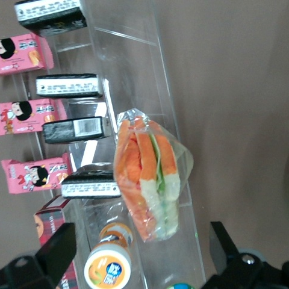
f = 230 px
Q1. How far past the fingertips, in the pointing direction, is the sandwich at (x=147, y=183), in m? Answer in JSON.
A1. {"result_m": 0.026}

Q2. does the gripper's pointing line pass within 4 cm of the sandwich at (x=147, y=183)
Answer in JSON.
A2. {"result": true}

